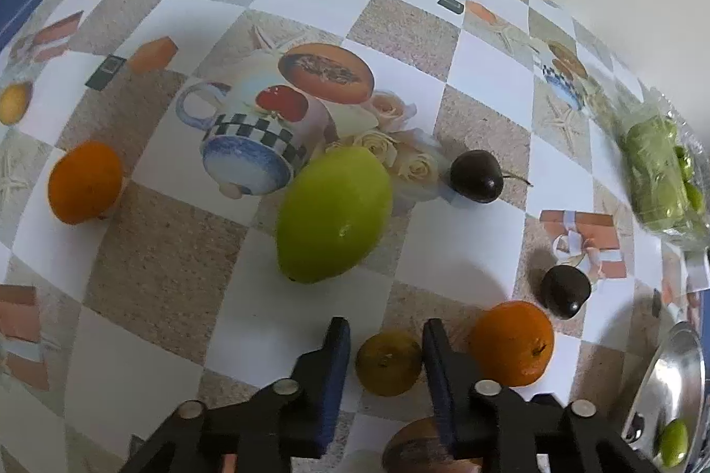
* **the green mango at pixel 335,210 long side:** 0.05 m
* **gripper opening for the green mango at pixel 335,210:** 0.04 m
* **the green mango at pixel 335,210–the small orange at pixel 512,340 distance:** 0.09 m
